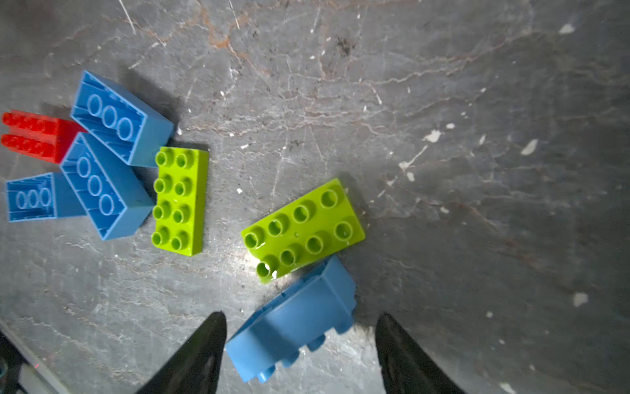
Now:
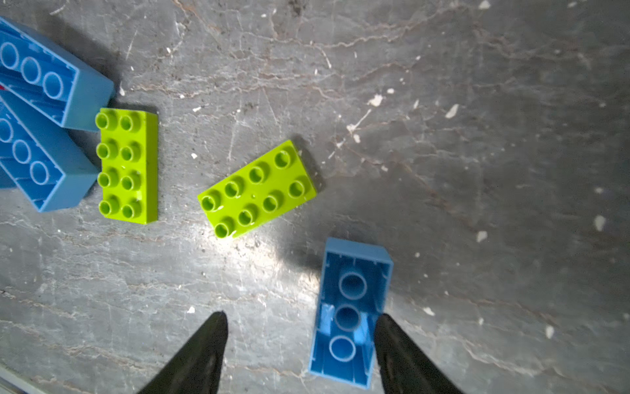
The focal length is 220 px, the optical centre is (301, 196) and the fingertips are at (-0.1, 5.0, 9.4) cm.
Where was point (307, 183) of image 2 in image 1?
[356, 224]
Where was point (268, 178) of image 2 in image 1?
[314, 217]
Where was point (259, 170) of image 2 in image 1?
[304, 209]
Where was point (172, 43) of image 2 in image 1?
[225, 87]
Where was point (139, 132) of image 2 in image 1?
[191, 169]
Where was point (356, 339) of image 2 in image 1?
out of view
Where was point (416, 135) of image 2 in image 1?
[483, 173]
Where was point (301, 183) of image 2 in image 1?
[349, 224]
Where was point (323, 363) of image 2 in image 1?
out of view
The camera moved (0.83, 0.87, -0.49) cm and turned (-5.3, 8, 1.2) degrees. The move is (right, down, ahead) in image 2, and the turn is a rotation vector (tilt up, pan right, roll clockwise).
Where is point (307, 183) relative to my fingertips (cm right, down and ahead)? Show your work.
Match in image 1: (356, 224)
Lens distortion: small, but non-square pixels can throw off triangulation
Depth by eye ≈ 11.6 cm
Right of the camera = (x - centre x) × depth / focal length = (307 - 301) × 11.6 / 220 = 0.3 cm
Down from the camera = (y - centre y) × depth / focal length = (183 - 196) × 11.6 / 220 = -0.7 cm
From the fingertips = (right, down, depth) - fingertips = (0.3, -0.7, 11.6) - (-0.1, 5.0, 9.4) = (0.4, -5.7, 2.2) cm
Would closing now pinch that exact spot? no
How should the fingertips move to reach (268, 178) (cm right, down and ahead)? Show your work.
Match in image 1: (314, 217)
Lens distortion: small, but non-square pixels can throw off triangulation
Depth by eye ≈ 12.0 cm
Right of the camera = (x - centre x) × depth / focal length = (268 - 301) × 12.0 / 220 = -1.8 cm
Down from the camera = (y - centre y) × depth / focal length = (178 - 196) × 12.0 / 220 = -1.0 cm
From the fingertips = (right, down, depth) - fingertips = (-1.8, -1.0, 12.0) - (-0.1, 5.0, 9.4) = (-1.7, -6.0, 2.6) cm
Would closing now pinch that exact spot? no
